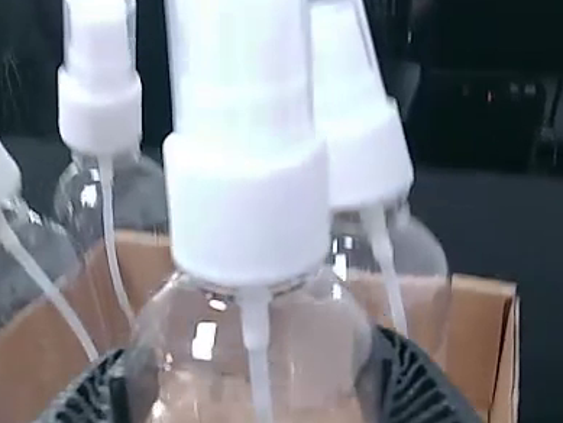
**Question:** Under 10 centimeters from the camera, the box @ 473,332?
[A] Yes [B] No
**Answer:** [B] No

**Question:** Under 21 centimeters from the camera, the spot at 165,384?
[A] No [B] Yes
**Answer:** [B] Yes

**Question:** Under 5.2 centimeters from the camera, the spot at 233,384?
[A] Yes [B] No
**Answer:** [B] No

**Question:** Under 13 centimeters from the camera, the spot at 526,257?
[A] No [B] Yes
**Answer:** [A] No

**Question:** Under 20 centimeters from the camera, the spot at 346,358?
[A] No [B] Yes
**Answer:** [B] Yes

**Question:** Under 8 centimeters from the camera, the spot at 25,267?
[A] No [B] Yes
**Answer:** [A] No

